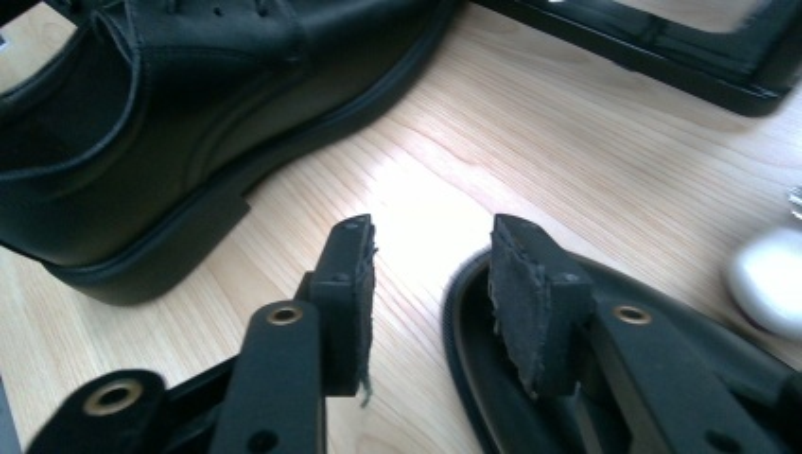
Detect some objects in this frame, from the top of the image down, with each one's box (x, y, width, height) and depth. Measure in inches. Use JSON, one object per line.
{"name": "black leather shoe", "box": [0, 0, 460, 303], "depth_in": 6.5}
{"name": "white computer mouse", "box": [726, 219, 76, 121], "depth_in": 5.5}
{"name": "black leather shoe", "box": [443, 219, 359, 235], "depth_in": 3.7}

